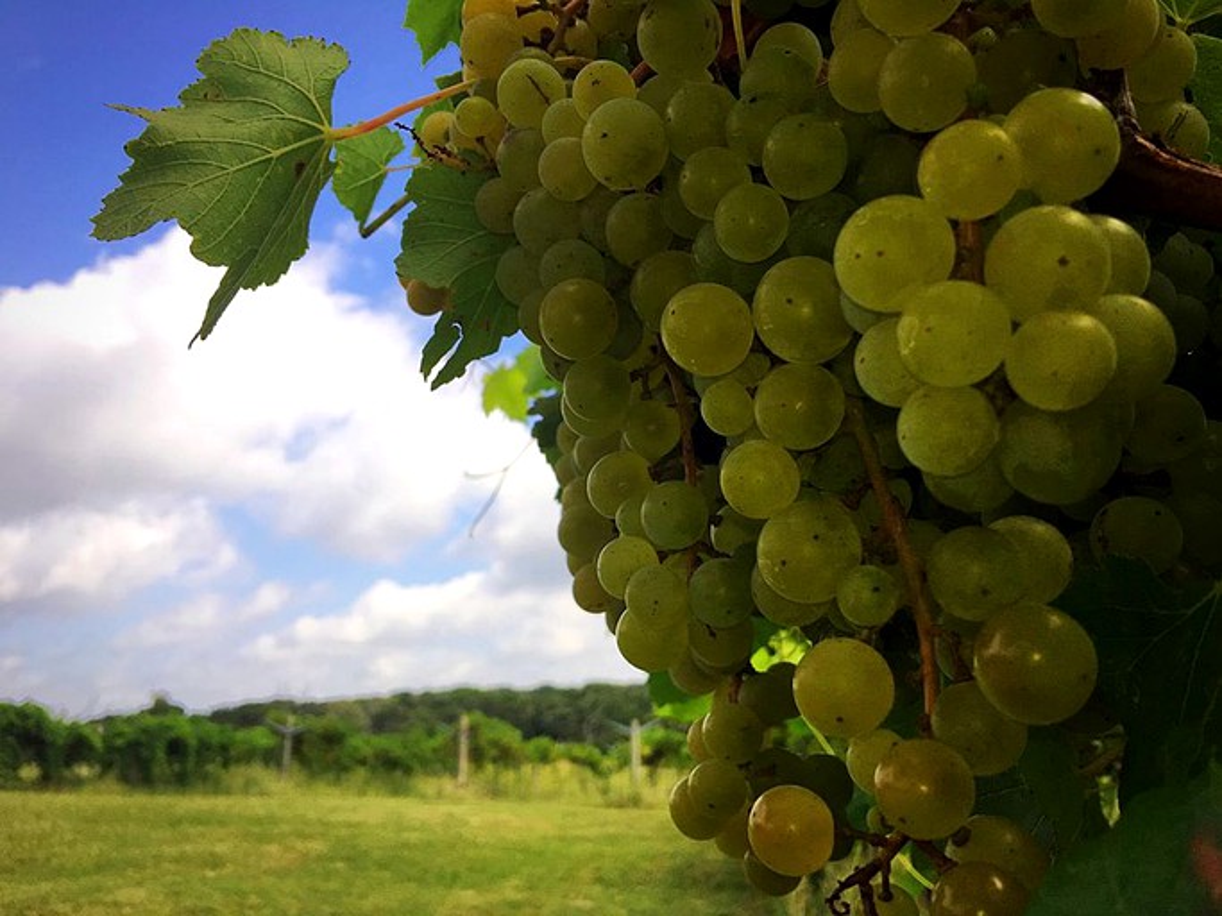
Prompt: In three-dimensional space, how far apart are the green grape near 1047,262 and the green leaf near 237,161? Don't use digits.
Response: seven inches

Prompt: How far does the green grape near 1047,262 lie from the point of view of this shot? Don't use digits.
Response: seven inches

